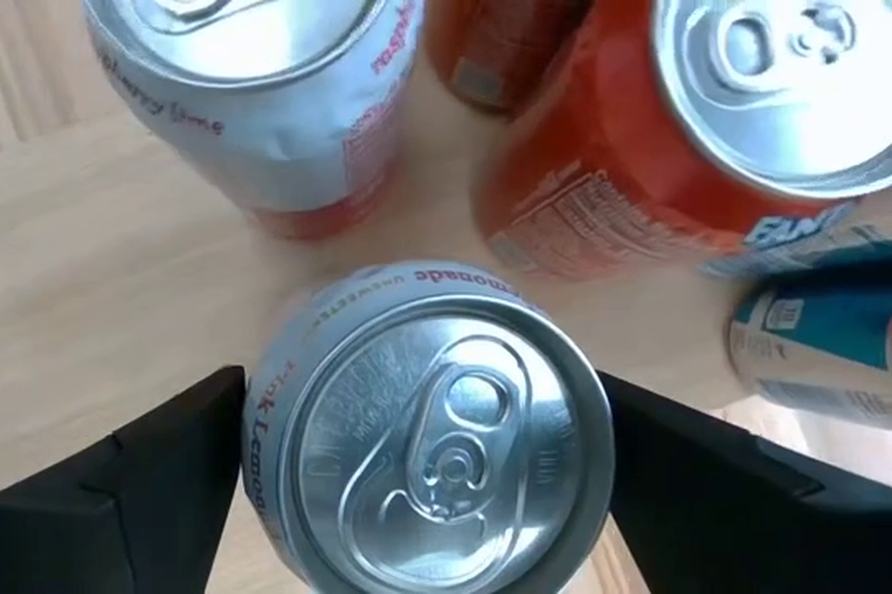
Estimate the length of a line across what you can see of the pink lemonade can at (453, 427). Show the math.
Actual span ≈ 6.0 cm
Opposite edges: (241, 427), (612, 427)
Span in pixels = 612 − 241 = 371 px
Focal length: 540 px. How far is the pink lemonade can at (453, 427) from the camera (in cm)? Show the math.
Distance = focal length × actual span / span in pixels = 540 × 6.0 / 371 = 8.7 cm
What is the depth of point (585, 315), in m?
0.209
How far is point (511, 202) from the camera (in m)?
0.158
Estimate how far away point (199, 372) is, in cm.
20.5
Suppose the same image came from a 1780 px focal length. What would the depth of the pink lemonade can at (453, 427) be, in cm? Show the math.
Distance = focal length × actual span / span in pixels = 1780 × 6.0 / 371 = 28.8 cm
